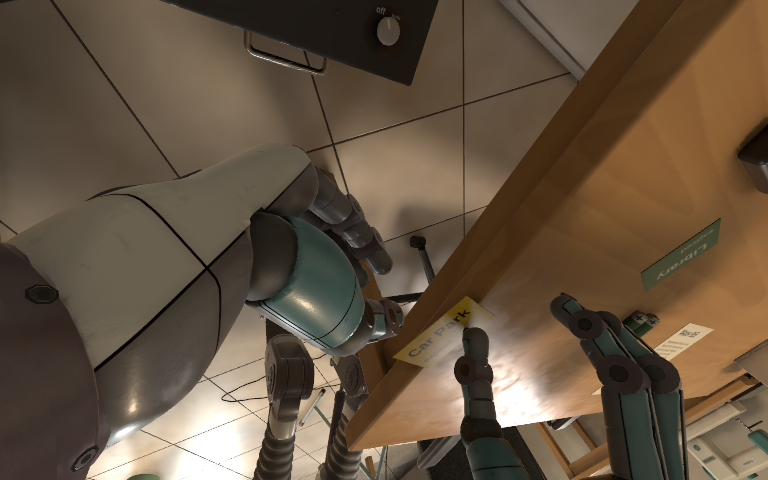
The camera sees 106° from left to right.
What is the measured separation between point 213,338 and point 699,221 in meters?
0.402

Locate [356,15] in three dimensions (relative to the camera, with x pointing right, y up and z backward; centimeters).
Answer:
(-3.3, 27.0, -34.8)

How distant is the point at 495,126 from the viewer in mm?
999

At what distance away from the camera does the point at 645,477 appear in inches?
5.58

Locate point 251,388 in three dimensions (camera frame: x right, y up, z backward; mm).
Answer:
(-672, -753, -1470)

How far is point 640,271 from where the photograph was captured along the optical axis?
303 mm

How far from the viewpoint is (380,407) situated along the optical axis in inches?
12.76

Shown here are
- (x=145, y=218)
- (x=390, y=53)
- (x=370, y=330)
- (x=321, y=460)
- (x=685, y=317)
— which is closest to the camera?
(x=145, y=218)

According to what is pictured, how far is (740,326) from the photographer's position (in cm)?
59.8

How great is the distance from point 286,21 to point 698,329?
2.616 ft

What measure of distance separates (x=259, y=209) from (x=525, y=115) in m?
1.137

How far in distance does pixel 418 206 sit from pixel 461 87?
416 mm

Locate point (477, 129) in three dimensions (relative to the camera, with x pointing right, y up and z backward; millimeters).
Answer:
(317, 375, -985)

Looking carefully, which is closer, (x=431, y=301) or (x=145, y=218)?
(x=145, y=218)

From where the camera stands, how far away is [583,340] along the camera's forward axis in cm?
18.6

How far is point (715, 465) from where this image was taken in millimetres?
1611

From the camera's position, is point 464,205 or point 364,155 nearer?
point 364,155

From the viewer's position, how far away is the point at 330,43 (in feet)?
1.171

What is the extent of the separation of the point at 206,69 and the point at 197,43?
0.051 m

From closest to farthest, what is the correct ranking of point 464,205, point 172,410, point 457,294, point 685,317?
point 457,294
point 685,317
point 464,205
point 172,410

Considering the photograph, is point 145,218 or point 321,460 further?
point 321,460

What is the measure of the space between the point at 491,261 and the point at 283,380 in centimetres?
61.6

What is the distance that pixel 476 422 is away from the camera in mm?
211
